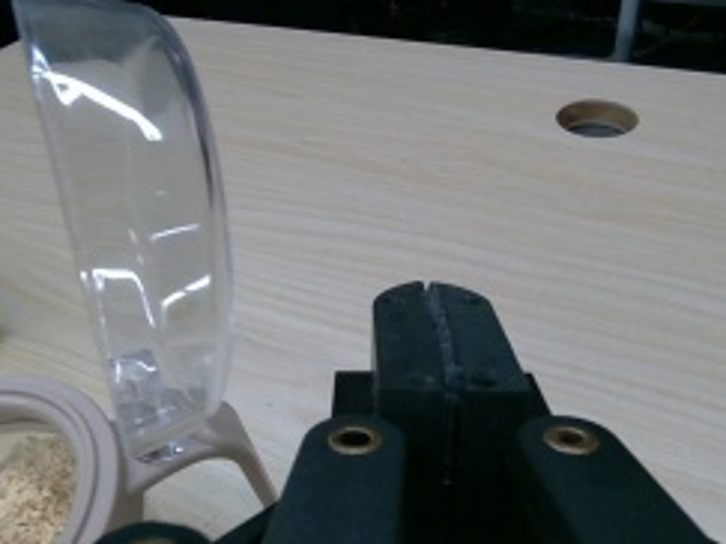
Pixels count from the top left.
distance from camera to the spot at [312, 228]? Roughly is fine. The depth is 35 cm.
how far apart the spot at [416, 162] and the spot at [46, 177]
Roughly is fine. Around 24 cm.
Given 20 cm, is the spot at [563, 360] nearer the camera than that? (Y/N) N
